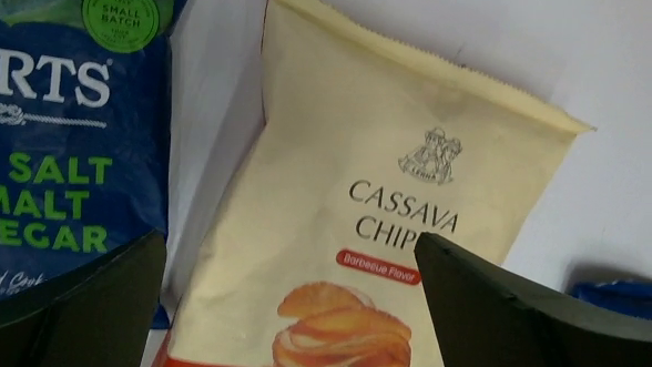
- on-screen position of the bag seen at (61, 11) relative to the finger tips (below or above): above
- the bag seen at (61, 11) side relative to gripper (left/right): left
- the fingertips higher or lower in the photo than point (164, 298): higher
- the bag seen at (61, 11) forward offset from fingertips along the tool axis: 9 centimeters
